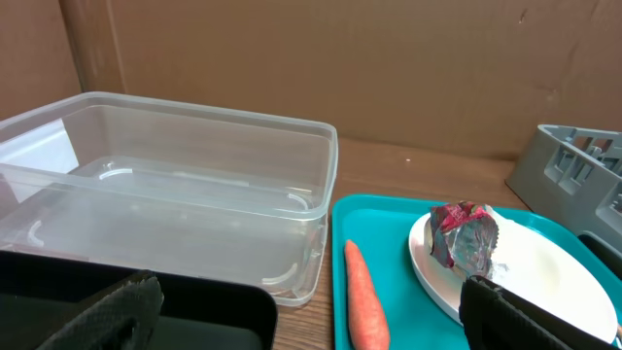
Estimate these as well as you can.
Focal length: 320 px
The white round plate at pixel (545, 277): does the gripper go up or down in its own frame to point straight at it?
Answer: down
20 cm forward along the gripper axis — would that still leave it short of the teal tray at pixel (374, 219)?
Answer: yes
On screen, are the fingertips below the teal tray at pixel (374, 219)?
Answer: yes
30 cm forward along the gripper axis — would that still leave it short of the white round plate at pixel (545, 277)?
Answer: no
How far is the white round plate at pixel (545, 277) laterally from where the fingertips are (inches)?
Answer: right by 9.2 in
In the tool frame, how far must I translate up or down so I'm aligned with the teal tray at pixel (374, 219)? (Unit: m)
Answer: down by 0.149 m
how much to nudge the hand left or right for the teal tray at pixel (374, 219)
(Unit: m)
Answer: right by 0.078 m
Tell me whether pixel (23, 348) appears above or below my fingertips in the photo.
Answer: below
